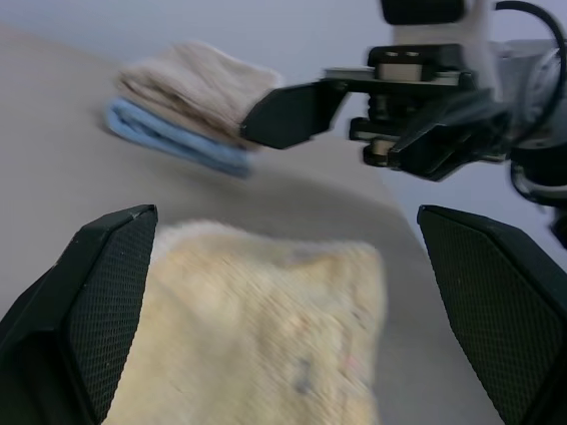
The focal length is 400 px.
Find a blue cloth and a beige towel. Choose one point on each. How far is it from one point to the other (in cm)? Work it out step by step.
Blue cloth: pixel (129, 121), depth ≈ 37.3 cm
Beige towel: pixel (196, 86), depth ≈ 36.0 cm
Difference in the image plane ≈ 7.1 cm
Depth difference = 37.3 − 36.0 = 1.3 cm
Total distance = √(difference in the image plane² + depth difference²) = √(7.1² + 1.3²) = 7.2 cm
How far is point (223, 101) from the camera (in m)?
0.35
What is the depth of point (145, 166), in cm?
34.5
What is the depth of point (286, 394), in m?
0.18
